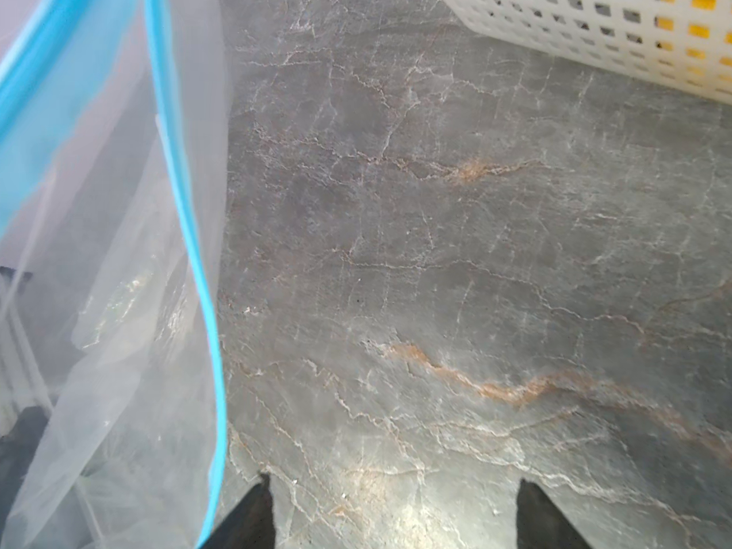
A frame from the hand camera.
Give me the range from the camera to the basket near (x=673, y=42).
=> About 5.2 in
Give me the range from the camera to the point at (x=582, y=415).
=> About 6.2 in
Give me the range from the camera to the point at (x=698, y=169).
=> About 6.2 in
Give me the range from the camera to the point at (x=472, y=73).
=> About 9.1 in
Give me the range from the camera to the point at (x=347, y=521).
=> About 8.0 in
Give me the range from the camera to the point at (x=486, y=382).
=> About 7.2 in
